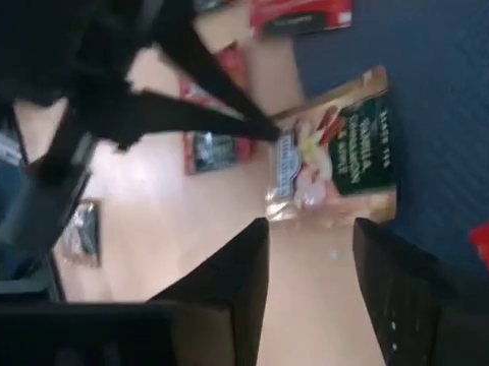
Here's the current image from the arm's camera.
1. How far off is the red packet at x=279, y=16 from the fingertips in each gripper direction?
Left by 0.4 in, then up by 3.1 in, then forward by 4.3 in
